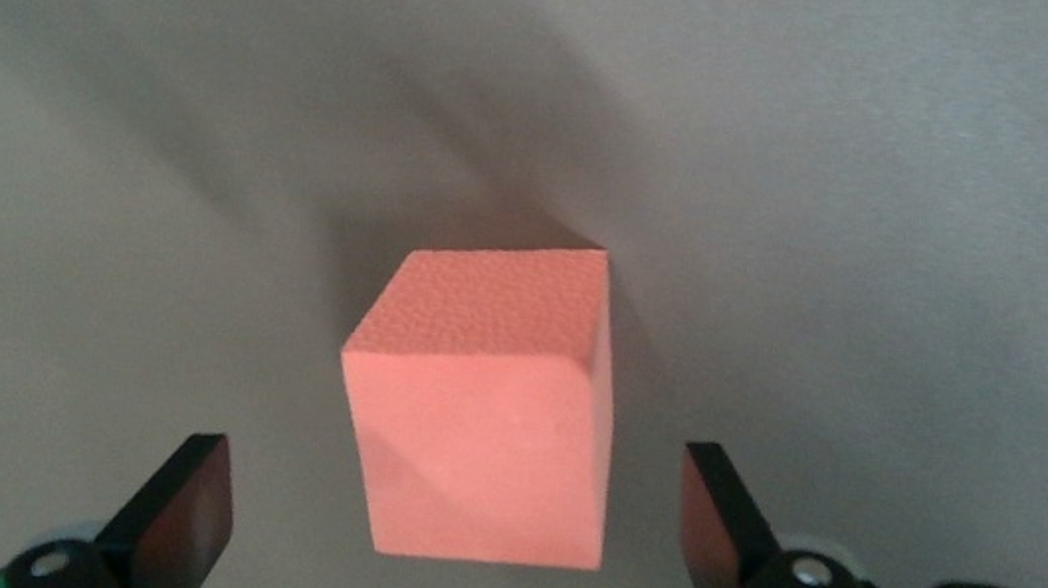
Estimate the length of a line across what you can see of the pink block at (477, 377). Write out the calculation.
Real span ≈ 8.0 cm
Edge pixels: (477, 252), (477, 559)
Span in the image = 559 − 252 = 307 px
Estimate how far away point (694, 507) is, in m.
0.138
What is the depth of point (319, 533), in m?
0.280
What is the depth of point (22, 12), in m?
0.229
